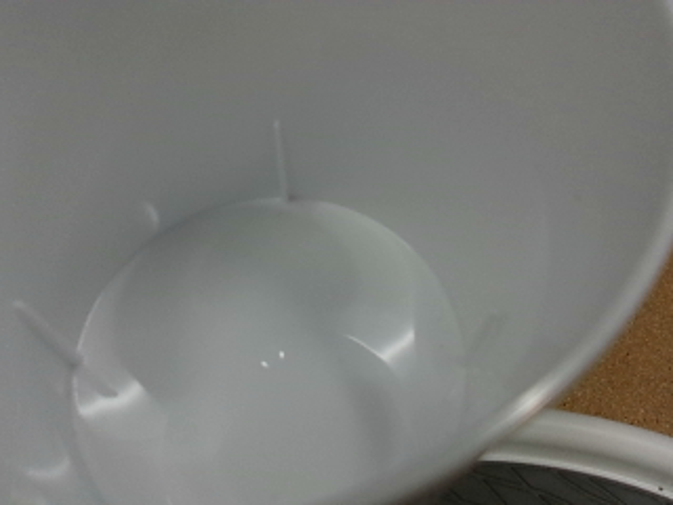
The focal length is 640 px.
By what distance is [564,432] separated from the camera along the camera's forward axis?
0.20 meters

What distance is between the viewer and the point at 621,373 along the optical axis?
0.42m

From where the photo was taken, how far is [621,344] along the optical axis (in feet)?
1.41

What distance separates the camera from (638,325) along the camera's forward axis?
0.44 metres

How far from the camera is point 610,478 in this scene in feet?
0.65

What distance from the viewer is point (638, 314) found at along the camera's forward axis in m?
0.44

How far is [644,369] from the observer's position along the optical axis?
0.42 metres

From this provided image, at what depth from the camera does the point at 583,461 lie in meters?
0.20
